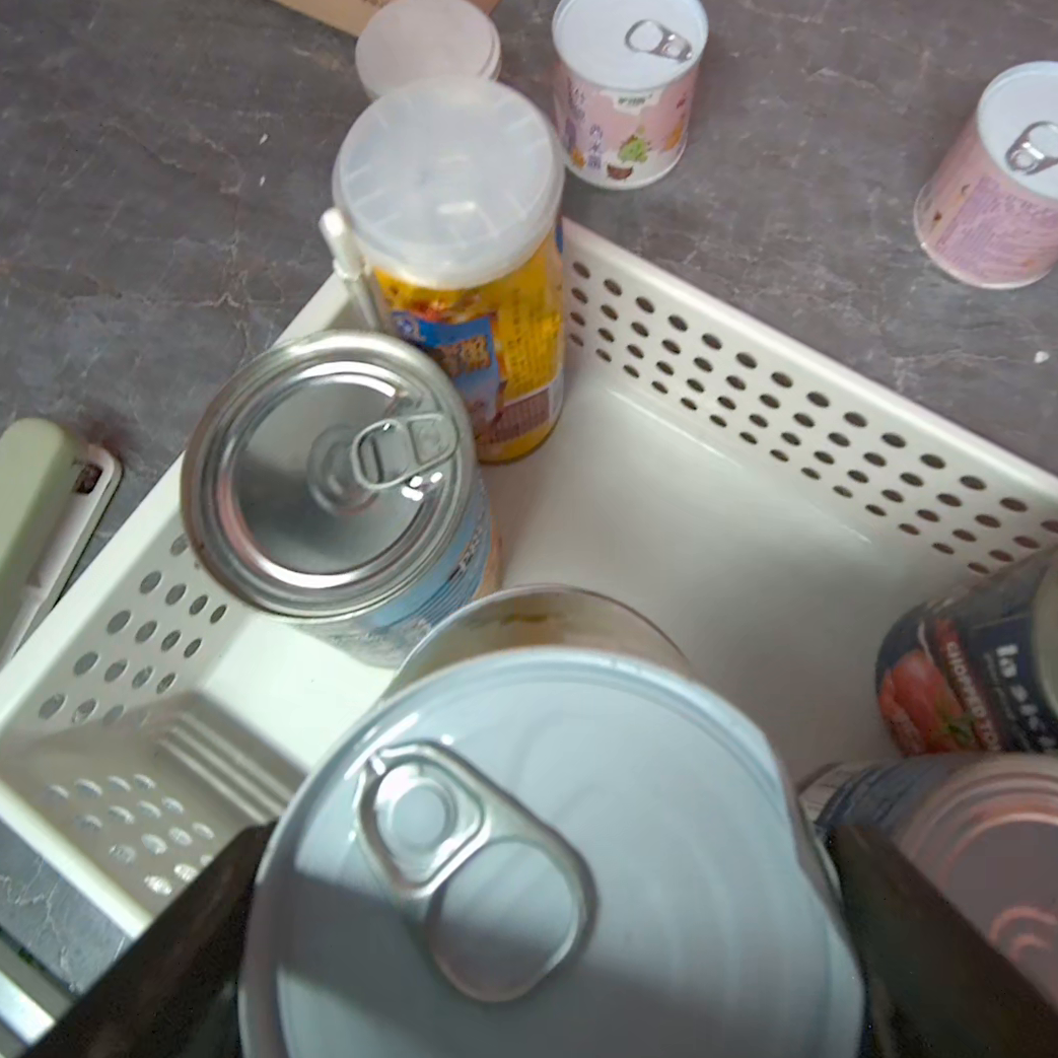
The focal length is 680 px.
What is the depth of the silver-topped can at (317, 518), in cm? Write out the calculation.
Actual size ≈ 8.2 cm
Edge pixels: (227, 588), (463, 405)
Apparent size = sqrt((463 - 227)^2 + (588 - 405)^2) = 299 px
Depth = focal length * actual size / apparent size = 680 * 8.2 / 299 = 18.6 cm
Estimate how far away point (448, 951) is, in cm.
8.1
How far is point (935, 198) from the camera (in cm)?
34.5
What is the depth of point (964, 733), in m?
0.223
